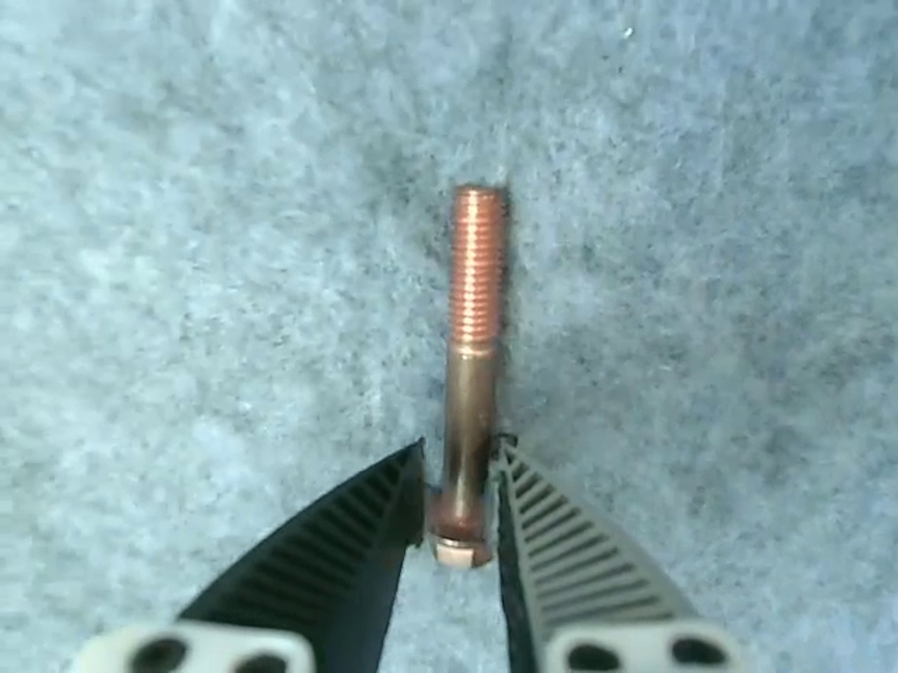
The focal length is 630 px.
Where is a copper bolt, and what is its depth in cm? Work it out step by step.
Pixel: (474, 302)
Opposite edges: (459, 565), (475, 187)
Size in pixels = √((475 - 459)² + (565 - 187)²) = 378 px
Physical size ≈ 7.4 cm
Depth = focal length × physical size / size in pixels = 630 × 7.4 / 378 = 12.3 cm
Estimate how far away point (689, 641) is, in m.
0.072
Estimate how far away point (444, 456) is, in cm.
12.7
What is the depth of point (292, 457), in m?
0.132
